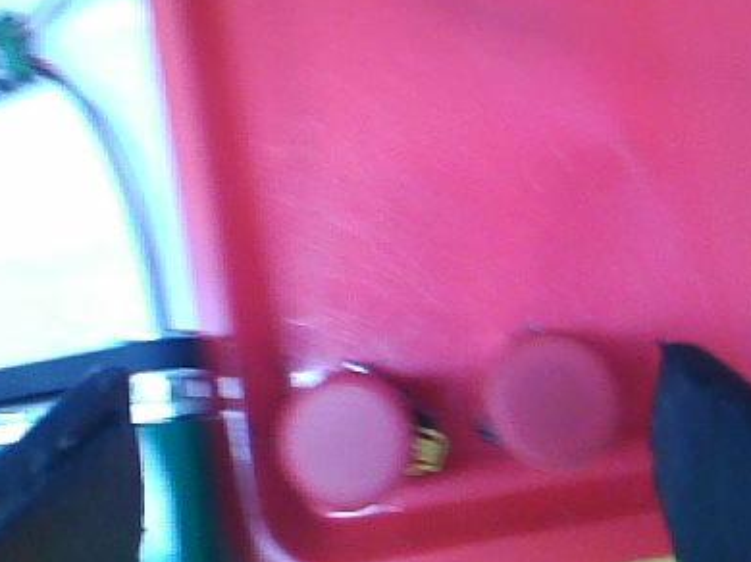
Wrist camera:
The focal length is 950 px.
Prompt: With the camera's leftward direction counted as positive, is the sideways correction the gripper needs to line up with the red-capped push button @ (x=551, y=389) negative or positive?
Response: negative

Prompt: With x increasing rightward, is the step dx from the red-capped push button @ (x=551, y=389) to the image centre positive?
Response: no

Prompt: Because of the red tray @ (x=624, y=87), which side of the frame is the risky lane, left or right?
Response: right

